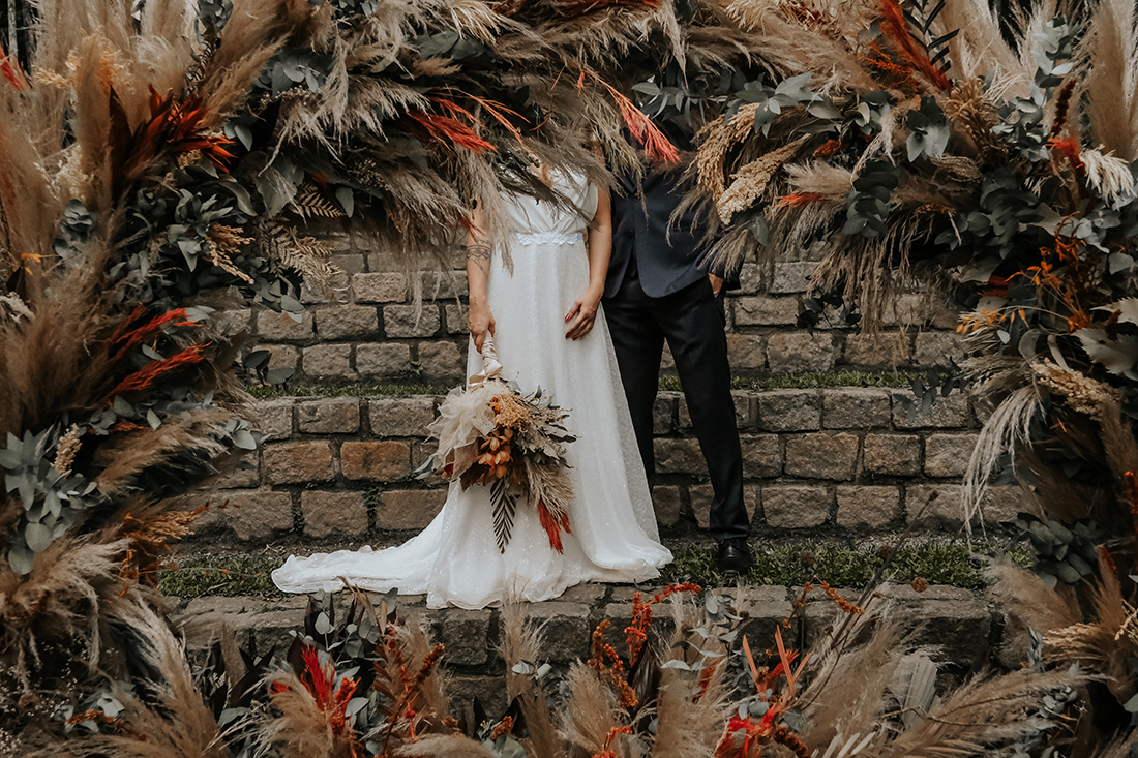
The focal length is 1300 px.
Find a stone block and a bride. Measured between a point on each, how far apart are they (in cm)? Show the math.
Stone block: at (248, 515), depth ≈ 469.0 cm
Bride: at (576, 383), depth ≈ 427.3 cm
Gap in the image plane ≈ 127.4 cm
Depth gap = 469.0 - 427.3 = 41.7 cm
Straight-line distance = sqrt(gap in the image plane^2 + depth gap^2) = sqrt(127.4^2 + 41.7^2) = 134.1 cm
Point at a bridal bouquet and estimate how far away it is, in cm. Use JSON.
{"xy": [507, 449], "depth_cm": 386.5}
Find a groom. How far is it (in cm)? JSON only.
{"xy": [692, 336], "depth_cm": 412.2}
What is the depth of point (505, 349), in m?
4.225
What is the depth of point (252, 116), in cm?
227.9
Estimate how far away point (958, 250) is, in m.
2.358
